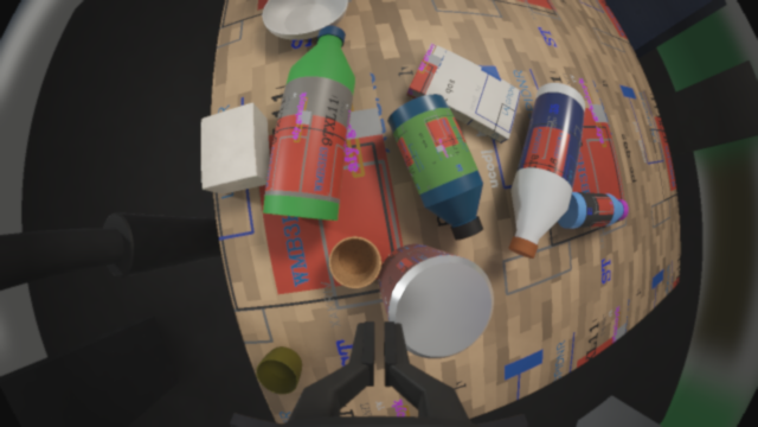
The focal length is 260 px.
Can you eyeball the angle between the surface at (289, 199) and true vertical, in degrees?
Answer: ~87°.
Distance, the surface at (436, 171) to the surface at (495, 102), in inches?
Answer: ~5.3in.
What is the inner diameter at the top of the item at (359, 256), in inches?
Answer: ~1.7in.
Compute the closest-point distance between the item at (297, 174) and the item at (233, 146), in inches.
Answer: ~0.4in.
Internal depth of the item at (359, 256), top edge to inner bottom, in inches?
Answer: ~1.4in.
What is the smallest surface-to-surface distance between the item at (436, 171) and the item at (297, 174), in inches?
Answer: ~1.4in.
